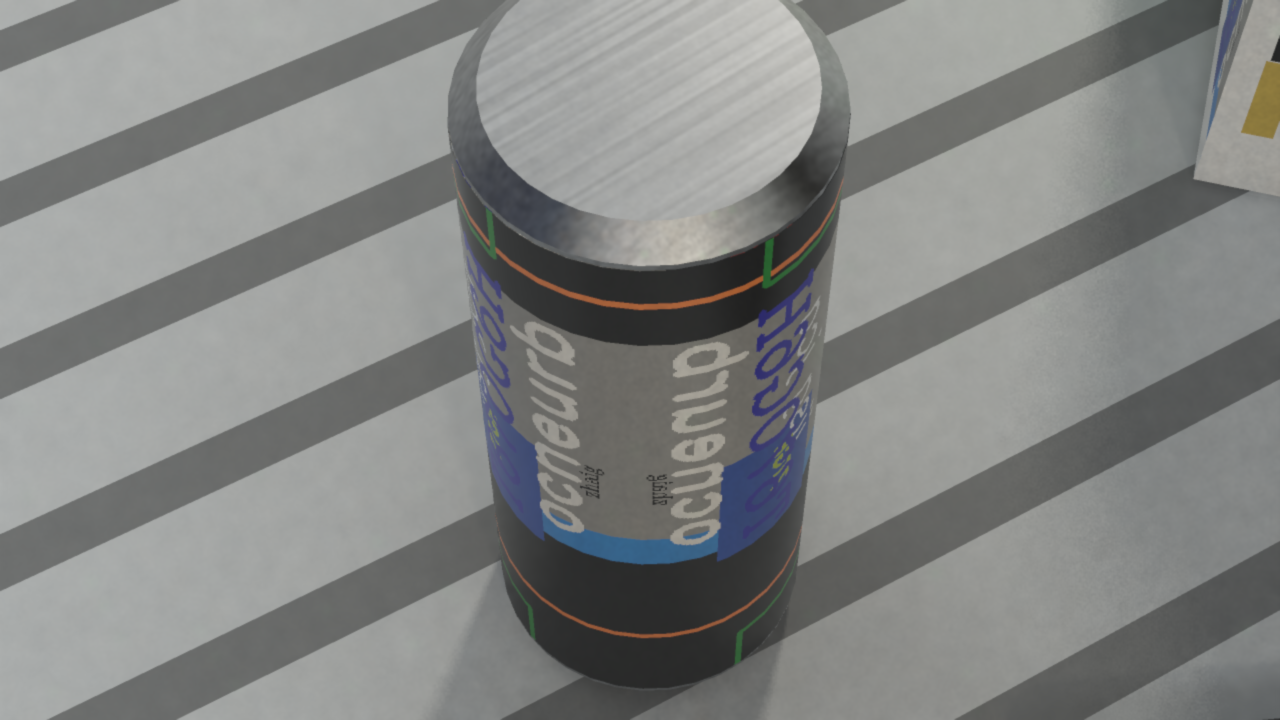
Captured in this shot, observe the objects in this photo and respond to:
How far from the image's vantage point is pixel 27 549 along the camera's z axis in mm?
397

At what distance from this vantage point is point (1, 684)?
1.255ft

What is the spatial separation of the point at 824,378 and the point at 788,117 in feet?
0.468

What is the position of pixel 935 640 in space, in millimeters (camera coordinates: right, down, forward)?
(52, 50, 386)

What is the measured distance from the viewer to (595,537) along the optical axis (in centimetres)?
33.3

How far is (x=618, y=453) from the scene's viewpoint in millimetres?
310

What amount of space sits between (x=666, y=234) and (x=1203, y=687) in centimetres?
16.3

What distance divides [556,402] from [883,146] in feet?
0.537

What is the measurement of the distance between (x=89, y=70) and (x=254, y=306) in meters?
0.073

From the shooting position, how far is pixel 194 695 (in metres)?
0.381

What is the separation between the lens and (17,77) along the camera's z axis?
459 millimetres

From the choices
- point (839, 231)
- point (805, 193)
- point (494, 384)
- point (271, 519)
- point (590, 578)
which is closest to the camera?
point (805, 193)

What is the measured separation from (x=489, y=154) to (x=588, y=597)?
3.89 inches

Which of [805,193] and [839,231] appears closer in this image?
[805,193]

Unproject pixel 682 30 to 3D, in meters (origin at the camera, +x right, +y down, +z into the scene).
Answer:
(0.006, -0.044, 0.288)

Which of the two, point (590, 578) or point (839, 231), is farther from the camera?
point (839, 231)

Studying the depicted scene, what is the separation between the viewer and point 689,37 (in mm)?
287

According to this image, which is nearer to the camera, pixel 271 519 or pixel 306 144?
pixel 271 519

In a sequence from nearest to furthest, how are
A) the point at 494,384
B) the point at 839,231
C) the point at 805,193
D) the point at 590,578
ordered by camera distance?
the point at 805,193, the point at 494,384, the point at 590,578, the point at 839,231

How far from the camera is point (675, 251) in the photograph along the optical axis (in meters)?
0.271

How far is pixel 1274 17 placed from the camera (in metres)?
0.400

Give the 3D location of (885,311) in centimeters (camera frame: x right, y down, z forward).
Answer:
(4.8, -0.9, 42.5)
